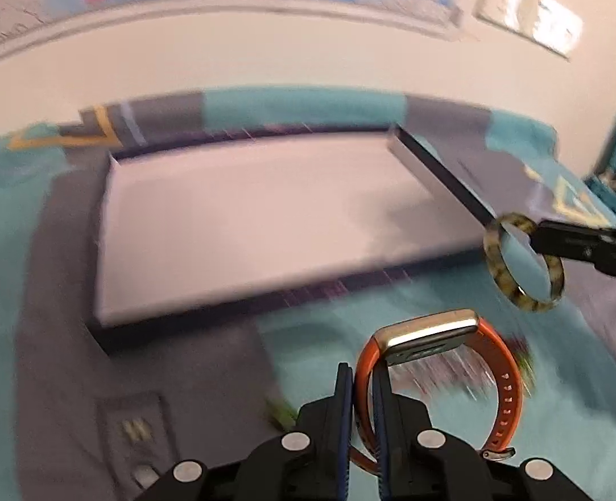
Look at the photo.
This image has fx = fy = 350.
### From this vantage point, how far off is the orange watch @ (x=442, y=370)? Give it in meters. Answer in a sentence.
The orange watch @ (x=442, y=370) sits about 0.187 m away.

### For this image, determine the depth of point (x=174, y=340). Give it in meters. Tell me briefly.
Somewhere near 0.186 m.

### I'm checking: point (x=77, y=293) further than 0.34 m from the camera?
Nope

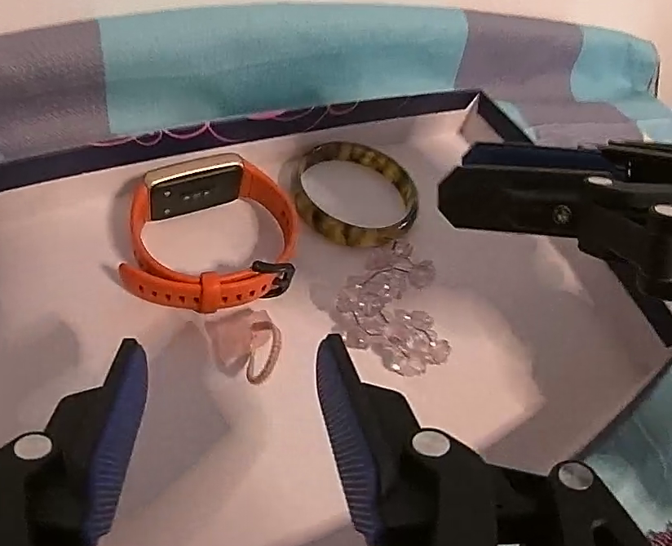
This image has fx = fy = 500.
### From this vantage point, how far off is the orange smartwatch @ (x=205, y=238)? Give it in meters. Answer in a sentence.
The orange smartwatch @ (x=205, y=238) sits about 0.200 m away.

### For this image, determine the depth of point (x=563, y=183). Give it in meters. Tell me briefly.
Somewhere near 0.130 m.

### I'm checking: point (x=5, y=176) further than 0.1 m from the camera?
Yep

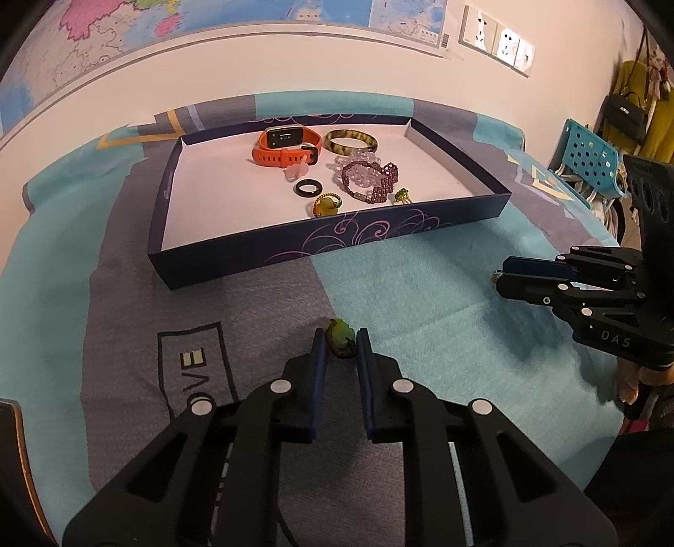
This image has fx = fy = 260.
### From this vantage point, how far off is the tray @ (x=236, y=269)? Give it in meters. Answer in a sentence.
The tray @ (x=236, y=269) sits about 0.147 m away.

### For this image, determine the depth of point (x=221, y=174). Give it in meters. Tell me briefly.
Somewhere near 0.214 m.

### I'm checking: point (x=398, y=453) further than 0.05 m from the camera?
Yep

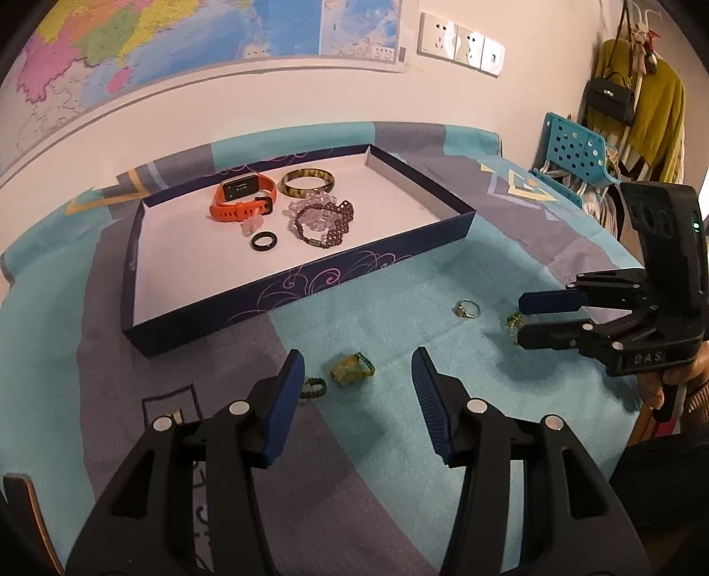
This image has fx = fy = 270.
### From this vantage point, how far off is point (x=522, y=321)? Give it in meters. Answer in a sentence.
Point (x=522, y=321) sits about 0.186 m away.

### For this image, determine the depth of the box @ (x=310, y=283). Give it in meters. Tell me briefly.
Somewhere near 0.180 m.

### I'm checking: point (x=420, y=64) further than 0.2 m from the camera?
Yep

